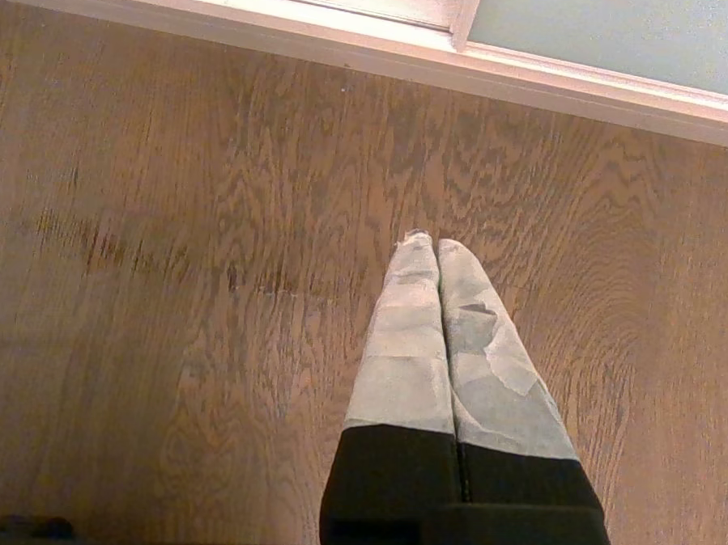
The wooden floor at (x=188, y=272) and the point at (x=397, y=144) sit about 11.0 inches from each other.
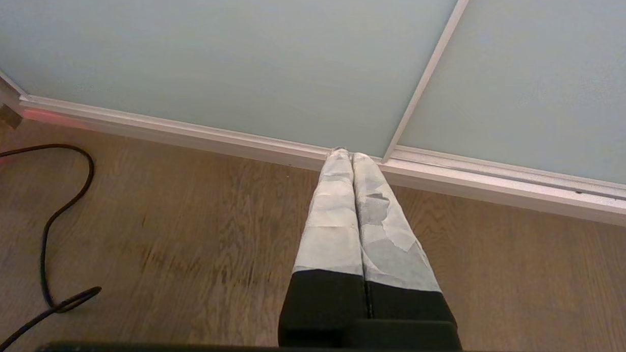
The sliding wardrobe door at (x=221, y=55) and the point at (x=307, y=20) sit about 6.4 inches from each other.
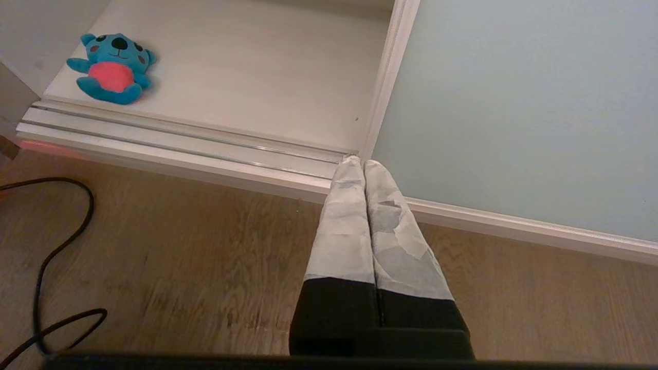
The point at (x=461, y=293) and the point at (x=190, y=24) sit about 35.4 inches from each other.
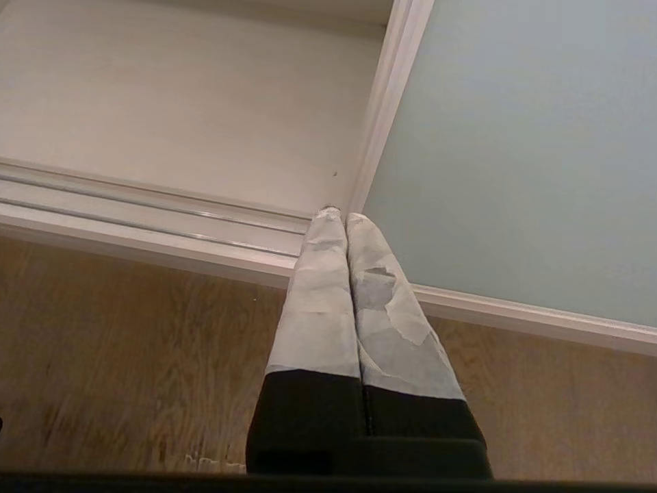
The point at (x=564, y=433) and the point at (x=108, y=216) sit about 30.4 inches from each other.
